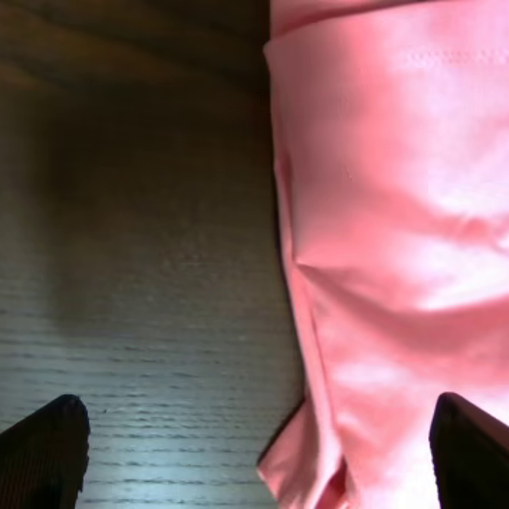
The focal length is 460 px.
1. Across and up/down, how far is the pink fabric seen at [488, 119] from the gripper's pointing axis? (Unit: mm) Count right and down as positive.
(80, -46)
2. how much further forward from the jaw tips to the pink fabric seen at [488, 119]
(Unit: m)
0.087
